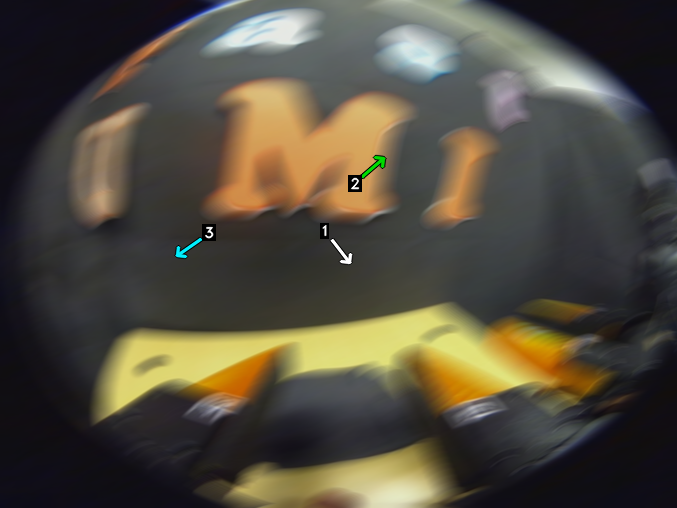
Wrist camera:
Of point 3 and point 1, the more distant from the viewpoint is point 1.
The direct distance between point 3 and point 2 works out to 483 millimeters.
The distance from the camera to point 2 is 423 millimeters.
